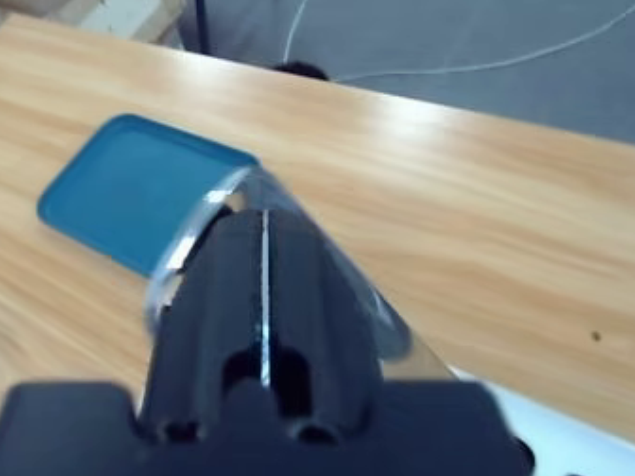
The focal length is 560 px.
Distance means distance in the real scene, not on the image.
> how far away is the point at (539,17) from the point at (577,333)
About 155.8 cm.
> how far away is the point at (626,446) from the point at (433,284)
About 27.6 cm.
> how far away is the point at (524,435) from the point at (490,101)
About 152.7 cm.
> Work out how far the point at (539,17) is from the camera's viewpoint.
About 175.0 cm.
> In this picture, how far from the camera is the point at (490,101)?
About 161.3 cm.
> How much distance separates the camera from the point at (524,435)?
About 20.6 cm.
